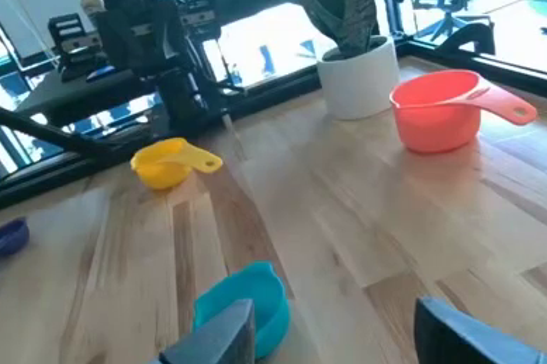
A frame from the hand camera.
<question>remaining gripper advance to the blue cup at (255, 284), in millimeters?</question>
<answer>~178 millimeters</answer>
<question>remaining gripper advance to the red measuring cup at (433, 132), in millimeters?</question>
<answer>~335 millimeters</answer>
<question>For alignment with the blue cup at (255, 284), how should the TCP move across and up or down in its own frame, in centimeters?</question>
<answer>left by 4.0 centimeters; down by 7.8 centimeters</answer>
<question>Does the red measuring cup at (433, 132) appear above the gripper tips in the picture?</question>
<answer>yes</answer>
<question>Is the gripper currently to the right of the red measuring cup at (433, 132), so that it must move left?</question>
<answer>no</answer>
